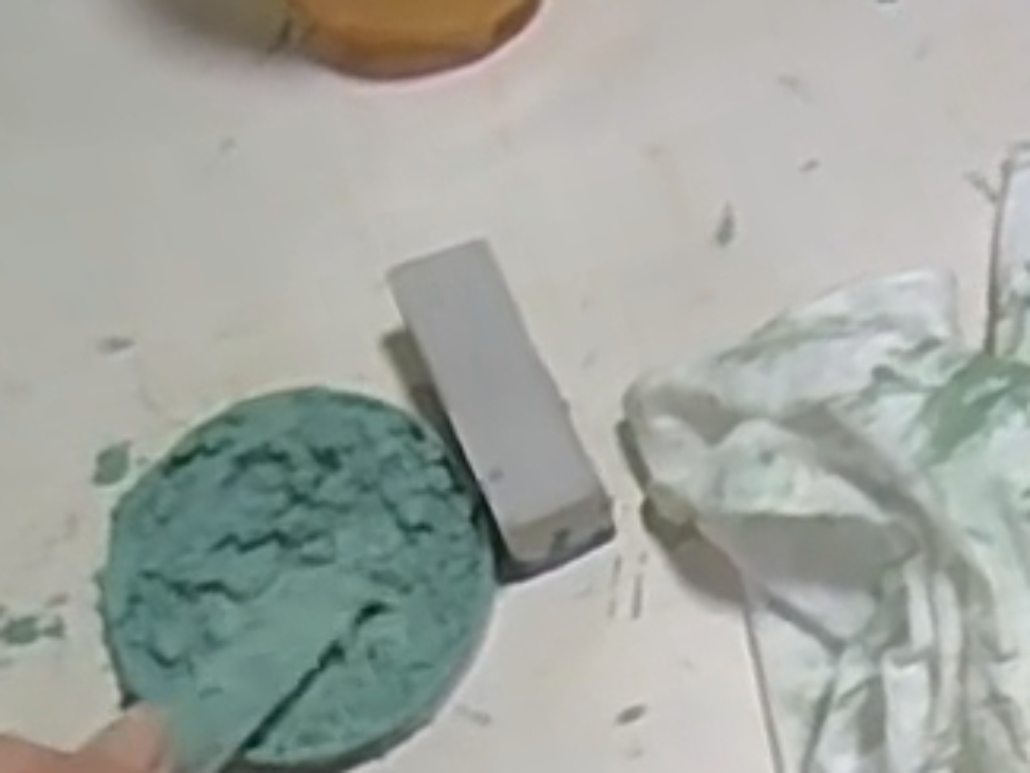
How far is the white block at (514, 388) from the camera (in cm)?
41.0
